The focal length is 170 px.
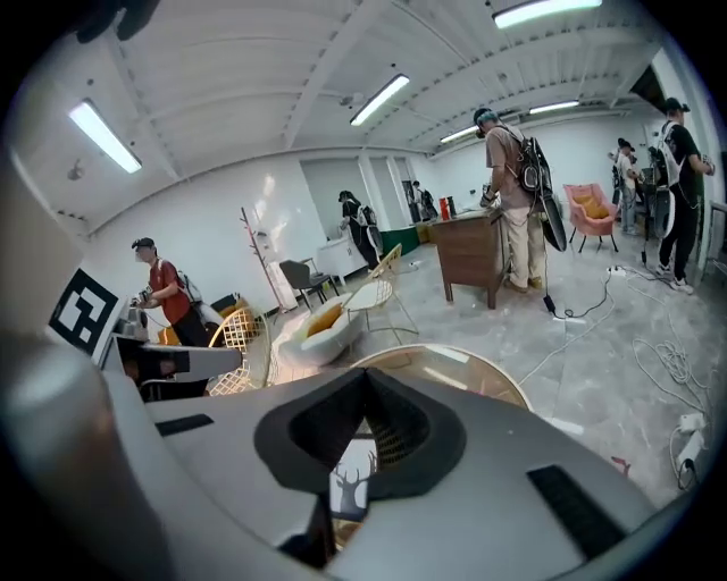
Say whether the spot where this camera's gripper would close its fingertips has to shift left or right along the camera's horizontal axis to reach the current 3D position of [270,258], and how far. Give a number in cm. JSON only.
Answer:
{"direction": "left", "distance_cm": 153.3}

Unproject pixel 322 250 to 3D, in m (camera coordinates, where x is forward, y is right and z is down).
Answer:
(3.078, -0.751, -0.641)

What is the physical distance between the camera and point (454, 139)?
3555 mm

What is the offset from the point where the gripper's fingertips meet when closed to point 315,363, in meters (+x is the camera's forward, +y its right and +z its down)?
(1.060, -0.341, 0.524)

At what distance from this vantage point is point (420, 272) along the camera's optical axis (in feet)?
8.043

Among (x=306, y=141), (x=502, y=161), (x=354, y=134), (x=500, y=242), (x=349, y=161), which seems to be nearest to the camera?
(x=502, y=161)

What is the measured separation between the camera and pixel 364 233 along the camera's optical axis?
3.030 metres

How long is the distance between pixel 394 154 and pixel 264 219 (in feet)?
12.495

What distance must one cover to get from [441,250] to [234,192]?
3.241 meters

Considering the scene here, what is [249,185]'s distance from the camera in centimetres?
241.3

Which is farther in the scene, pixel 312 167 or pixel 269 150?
pixel 312 167

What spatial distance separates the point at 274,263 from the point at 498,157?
2.996 meters

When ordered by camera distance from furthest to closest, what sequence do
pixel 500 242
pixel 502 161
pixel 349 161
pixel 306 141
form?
pixel 349 161
pixel 306 141
pixel 500 242
pixel 502 161

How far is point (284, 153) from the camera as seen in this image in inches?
104.02

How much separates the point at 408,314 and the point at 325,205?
2.848 metres

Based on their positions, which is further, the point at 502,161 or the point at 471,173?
the point at 471,173

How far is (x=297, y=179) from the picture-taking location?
2.868m

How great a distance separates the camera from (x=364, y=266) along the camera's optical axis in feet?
10.964

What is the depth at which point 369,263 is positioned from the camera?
329.0cm

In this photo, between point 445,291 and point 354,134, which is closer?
point 445,291

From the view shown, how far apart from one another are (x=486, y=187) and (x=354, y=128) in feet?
10.153

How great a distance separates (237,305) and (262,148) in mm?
2704

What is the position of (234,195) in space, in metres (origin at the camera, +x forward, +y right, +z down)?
(2.305, -2.159, -1.505)

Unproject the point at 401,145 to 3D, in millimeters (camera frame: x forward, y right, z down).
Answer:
(3804, 1036, -3732)

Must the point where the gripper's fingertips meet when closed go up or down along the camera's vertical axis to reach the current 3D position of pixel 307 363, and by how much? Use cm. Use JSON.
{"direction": "down", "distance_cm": 51.2}

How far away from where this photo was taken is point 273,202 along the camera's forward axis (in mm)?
2684

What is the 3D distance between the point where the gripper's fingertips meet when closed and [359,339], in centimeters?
142.6
